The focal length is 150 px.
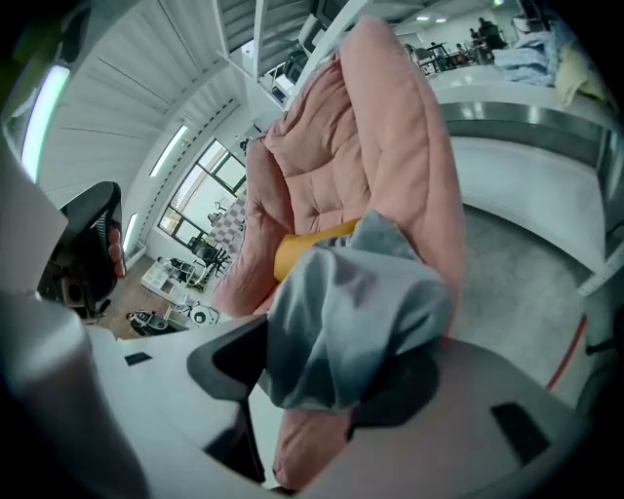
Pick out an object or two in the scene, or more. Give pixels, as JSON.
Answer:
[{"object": "cloth", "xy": [341, 312]}]

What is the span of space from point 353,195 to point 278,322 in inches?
13.07

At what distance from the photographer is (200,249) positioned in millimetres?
3080

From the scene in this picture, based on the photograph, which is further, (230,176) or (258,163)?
(230,176)

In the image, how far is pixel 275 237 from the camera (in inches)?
20.70

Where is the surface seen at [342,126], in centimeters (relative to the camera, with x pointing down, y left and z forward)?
(-26.7, -6.5, 27.3)

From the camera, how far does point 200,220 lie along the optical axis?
4066mm

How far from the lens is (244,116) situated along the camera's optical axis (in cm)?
288.5

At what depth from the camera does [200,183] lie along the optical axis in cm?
356.3

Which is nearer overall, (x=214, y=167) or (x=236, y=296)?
(x=236, y=296)

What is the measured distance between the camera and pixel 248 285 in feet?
1.579

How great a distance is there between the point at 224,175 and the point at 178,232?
8.336 ft

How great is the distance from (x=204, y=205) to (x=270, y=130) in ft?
15.868

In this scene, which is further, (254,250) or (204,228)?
(204,228)

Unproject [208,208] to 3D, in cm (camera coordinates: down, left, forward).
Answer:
(-118.5, 332.6, 398.7)

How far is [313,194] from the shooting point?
1.481 feet

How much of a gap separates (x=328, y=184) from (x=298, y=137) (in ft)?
0.515

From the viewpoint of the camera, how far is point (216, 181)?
372.8 centimetres
